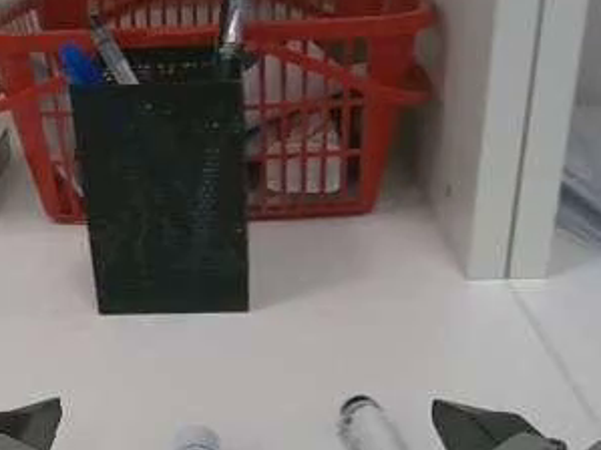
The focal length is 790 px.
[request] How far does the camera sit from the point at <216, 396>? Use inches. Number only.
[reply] 12.2
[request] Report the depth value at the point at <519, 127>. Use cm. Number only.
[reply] 36.5
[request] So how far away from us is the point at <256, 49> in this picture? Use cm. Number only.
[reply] 38.8
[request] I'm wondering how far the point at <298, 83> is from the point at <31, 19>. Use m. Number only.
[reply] 0.205
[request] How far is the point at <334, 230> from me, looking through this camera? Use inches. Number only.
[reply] 17.7
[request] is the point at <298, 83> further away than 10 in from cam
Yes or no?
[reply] yes
